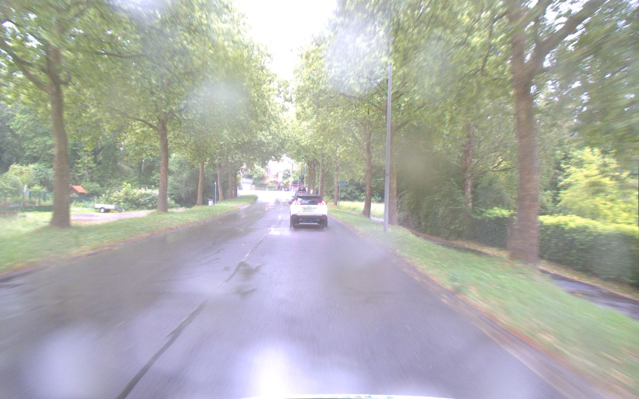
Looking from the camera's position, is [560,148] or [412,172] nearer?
[560,148]

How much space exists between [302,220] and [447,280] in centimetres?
1639

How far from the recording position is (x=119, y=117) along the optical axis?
33.4 metres

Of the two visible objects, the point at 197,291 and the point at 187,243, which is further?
the point at 187,243

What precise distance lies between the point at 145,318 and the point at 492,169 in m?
30.4

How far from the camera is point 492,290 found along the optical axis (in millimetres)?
7940

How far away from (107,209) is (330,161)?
106 ft

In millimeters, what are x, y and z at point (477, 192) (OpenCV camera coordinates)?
(10059, -269, 35430)

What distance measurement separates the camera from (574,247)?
21.8 m

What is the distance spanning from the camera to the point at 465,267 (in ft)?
33.7

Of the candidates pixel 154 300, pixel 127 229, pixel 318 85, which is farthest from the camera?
pixel 318 85

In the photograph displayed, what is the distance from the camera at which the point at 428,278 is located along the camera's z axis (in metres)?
9.81

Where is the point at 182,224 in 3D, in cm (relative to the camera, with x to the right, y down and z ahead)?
(-623, 117, 2357)

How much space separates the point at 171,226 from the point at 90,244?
779 cm

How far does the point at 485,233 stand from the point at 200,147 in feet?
71.6

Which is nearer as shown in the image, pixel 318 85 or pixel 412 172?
pixel 318 85

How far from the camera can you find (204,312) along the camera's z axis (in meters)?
6.84

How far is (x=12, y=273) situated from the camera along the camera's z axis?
9.57 m

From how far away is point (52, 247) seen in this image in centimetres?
1247

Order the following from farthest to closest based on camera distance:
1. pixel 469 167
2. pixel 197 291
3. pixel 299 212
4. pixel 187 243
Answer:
1. pixel 469 167
2. pixel 299 212
3. pixel 187 243
4. pixel 197 291

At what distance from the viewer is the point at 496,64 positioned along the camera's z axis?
16.6 meters

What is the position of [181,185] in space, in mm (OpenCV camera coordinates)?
(-19397, -1439, 72828)

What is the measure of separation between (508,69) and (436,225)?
24.2 meters
